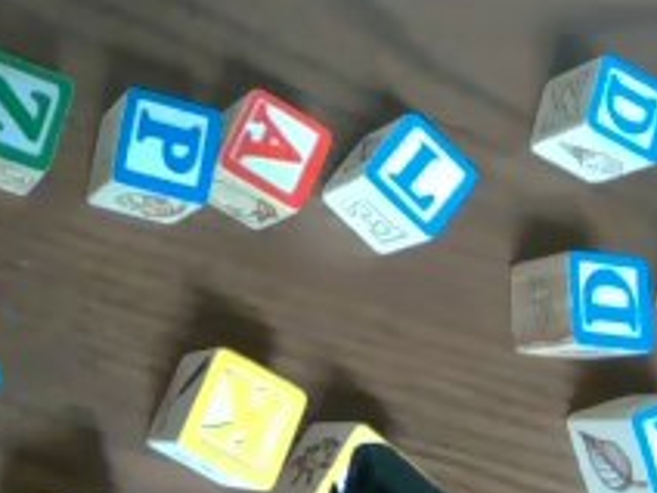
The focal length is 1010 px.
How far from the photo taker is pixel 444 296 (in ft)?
1.185

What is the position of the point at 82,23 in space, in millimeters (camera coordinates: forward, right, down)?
(317, -80, -73)

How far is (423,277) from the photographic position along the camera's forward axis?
359 millimetres

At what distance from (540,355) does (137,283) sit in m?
0.145

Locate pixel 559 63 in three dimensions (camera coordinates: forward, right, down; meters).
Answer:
(0.404, 0.083, -0.070)

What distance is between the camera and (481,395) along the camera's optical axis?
36.0 centimetres

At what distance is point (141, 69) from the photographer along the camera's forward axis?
0.324 m

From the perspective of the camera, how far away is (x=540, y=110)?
15.47 inches

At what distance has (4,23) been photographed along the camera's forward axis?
305 mm

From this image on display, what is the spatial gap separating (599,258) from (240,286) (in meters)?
0.116

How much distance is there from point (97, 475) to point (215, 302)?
6.5cm

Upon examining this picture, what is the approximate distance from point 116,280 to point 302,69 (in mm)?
101

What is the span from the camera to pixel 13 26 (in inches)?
12.05

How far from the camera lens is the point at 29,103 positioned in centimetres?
27.3

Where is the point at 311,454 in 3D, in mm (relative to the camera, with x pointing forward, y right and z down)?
(311, -7, 61)

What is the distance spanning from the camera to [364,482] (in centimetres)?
9.2

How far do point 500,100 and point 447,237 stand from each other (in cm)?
5.8
